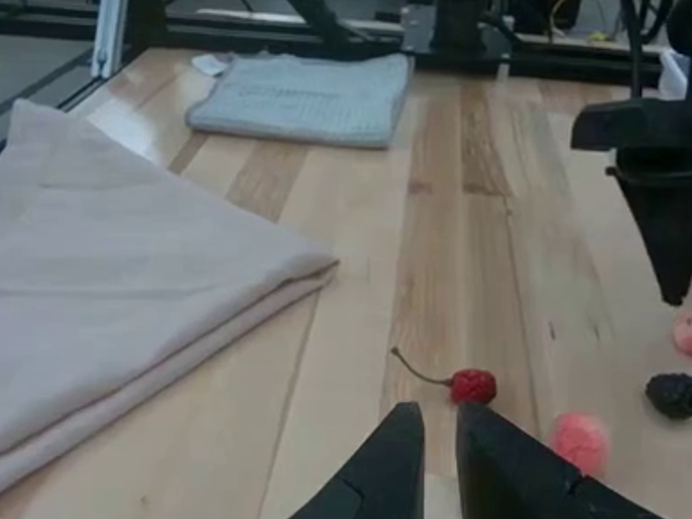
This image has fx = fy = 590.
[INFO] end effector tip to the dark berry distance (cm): 22
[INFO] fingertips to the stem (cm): 18
